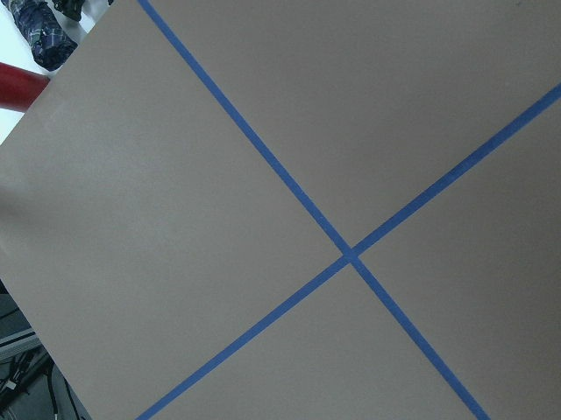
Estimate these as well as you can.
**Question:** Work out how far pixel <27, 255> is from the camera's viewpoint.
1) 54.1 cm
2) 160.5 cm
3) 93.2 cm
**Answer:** 1) 54.1 cm

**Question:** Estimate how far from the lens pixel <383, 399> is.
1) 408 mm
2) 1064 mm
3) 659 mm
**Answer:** 1) 408 mm

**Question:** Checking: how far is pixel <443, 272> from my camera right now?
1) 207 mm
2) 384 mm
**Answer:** 2) 384 mm

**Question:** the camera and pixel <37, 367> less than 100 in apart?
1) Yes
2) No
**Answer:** 1) Yes

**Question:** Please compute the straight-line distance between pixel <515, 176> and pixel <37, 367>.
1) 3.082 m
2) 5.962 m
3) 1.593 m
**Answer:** 3) 1.593 m

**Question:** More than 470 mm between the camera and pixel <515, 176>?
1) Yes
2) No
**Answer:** 2) No

